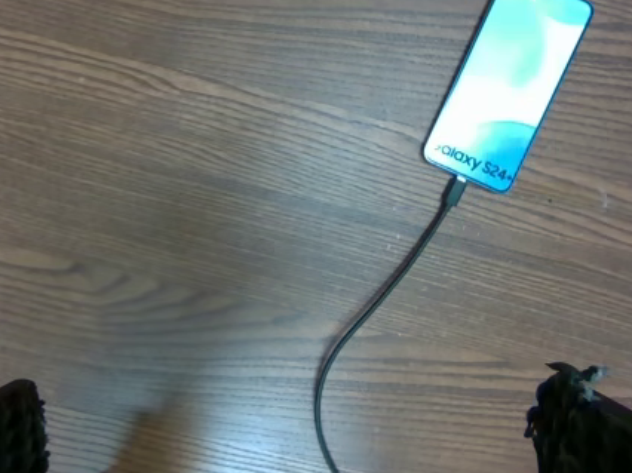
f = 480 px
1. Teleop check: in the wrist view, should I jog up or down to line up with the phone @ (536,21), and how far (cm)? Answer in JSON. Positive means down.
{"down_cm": -6.0}
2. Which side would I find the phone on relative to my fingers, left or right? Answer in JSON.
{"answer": "right"}
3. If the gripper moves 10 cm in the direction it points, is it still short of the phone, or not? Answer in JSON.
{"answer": true}
